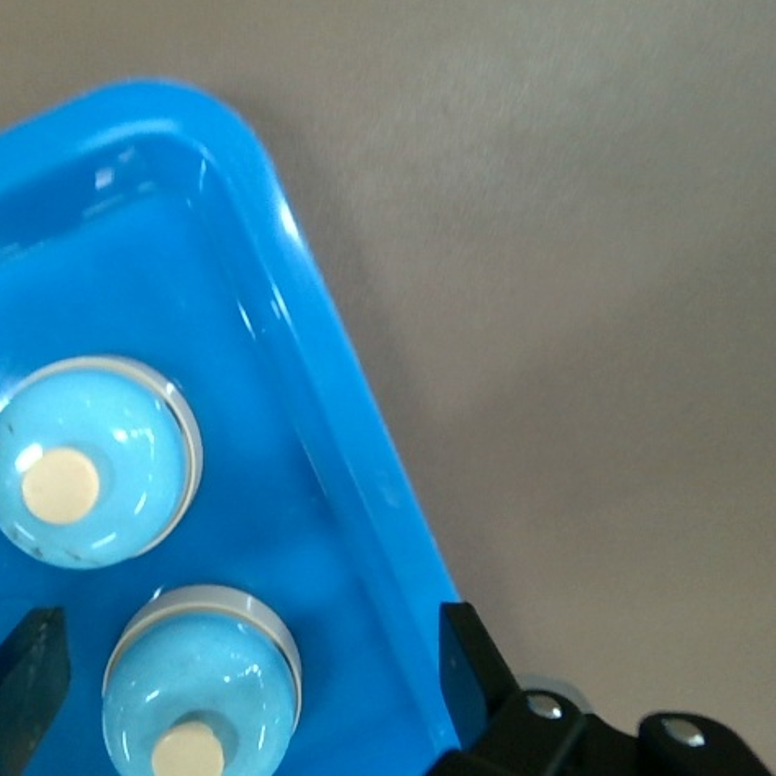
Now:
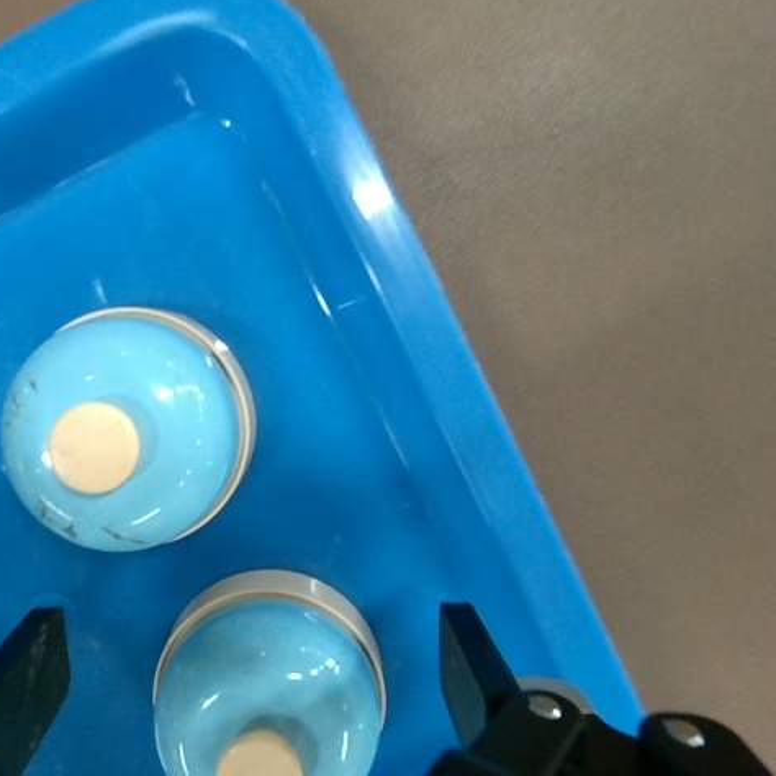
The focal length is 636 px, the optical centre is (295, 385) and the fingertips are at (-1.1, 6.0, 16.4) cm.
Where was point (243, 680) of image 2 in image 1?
[180, 680]
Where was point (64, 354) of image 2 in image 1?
[38, 402]
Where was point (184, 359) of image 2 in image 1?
[138, 407]
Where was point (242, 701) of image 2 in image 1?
[178, 698]
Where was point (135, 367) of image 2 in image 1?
[97, 415]
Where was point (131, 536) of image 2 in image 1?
[89, 557]
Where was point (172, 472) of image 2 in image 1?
[127, 503]
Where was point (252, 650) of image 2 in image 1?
[190, 655]
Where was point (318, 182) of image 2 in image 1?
[257, 264]
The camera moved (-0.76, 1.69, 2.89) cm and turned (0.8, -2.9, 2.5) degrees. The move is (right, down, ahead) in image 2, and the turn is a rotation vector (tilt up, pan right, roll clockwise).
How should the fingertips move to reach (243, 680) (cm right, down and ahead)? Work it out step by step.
Same point in image 1: (180, 680)
Lens distortion: small
Corrected for the turn = (180, 680) rotated by (-0.8, 2.9, -2.5) degrees = (225, 693)
Parallax in x = 225 - 243 = -18 px
Pixels from centre = 225 - 295 = -70 px
Depth = (focal length * move right - pixels from centre * move ahead) / parallax = (636 * (-0.76) - (-70) * 2.89) / (-18) = (-483.36 - (-202.3)) / (-18) = -281.06 / (-18) = 15.6 cm
Right of the camera = (x - centre x) * depth / focal length = (243 - 295) * 15.6 / 636 = -1.3 cm
Down from the camera = (y - centre y) * depth / focal length = (680 - 385) * 15.6 / 636 = 7.2 cm
Offset = (right, down, depth) - fingertips = (-1.3, 7.2, 15.6) - (-1.1, 6.0, 16.4) = (-0.2, 1.2, -0.8) cm
Would closing now pinch that exact spot? maybe
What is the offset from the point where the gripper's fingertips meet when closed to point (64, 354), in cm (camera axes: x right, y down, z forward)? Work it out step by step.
Same point in image 1: (38, 402)
Lens distortion: small
Corrected for the turn = (38, 402) rotated by (-0.8, 2.9, -2.5) degrees = (76, 421)
Parallax in y = 421 - 354 = 67 px
Pixels from centre = 421 - 385 = 36 px
Depth = (focal length * move down - pixels from centre * move ahead) / parallax = (636 * 1.69 - 36 * 2.89) / 67 = (1074.84 - 104.04) / 67 = 970.8 / 67 = 14.5 cm
Right of the camera = (x - centre x) * depth / focal length = (64 - 295) * 14.5 / 636 = -5.3 cm
Down from the camera = (y - centre y) * depth / focal length = (354 - 385) * 14.5 / 636 = -0.7 cm
Offset = (right, down, depth) - fingertips = (-5.3, -0.7, 14.5) - (-1.1, 6.0, 16.4) = (-4.2, -6.7, -1.9) cm
Would closing now pinch that exact spot? no
